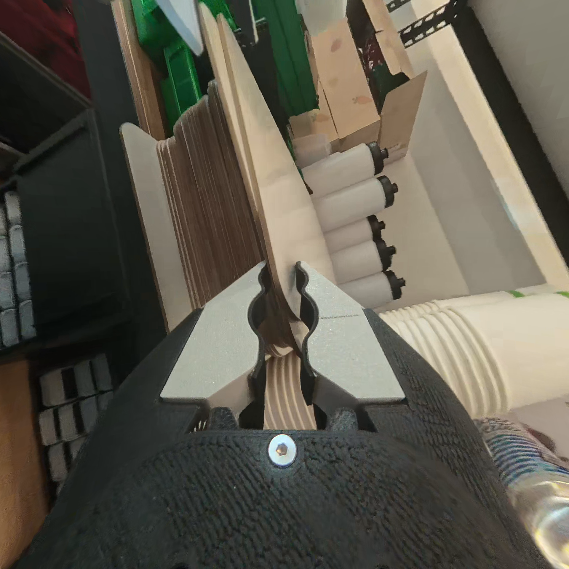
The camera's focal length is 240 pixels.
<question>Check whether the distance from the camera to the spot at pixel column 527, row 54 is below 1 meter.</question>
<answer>yes</answer>
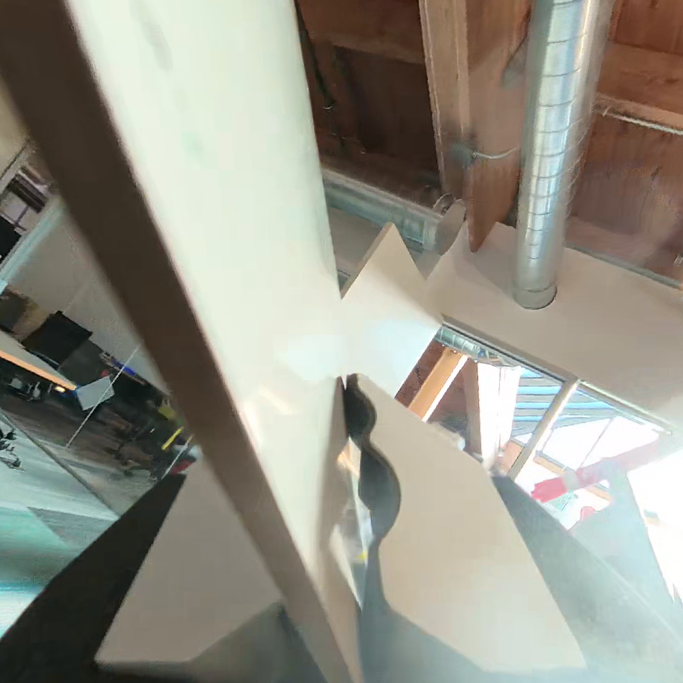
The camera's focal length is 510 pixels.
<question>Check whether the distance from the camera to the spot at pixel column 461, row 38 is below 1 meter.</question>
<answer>no</answer>
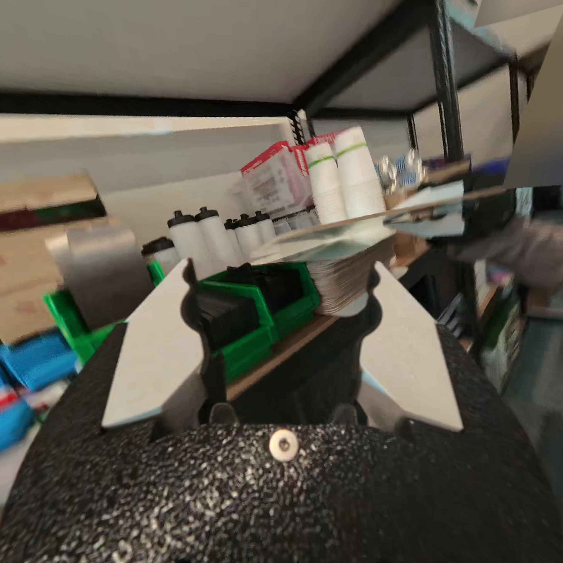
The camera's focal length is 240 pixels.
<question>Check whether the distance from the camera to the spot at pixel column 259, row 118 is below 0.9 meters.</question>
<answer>no</answer>
